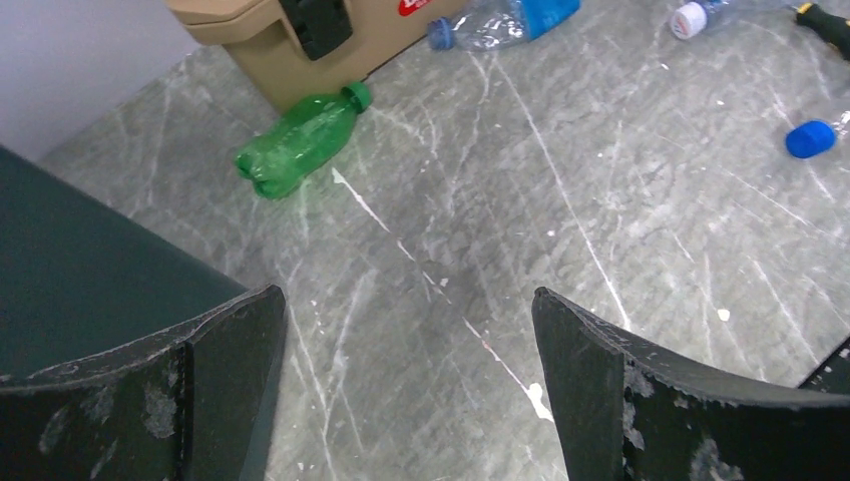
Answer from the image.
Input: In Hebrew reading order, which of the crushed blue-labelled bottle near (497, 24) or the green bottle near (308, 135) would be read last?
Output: the green bottle
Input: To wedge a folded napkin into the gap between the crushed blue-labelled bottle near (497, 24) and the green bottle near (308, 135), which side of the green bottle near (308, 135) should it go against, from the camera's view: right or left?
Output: right
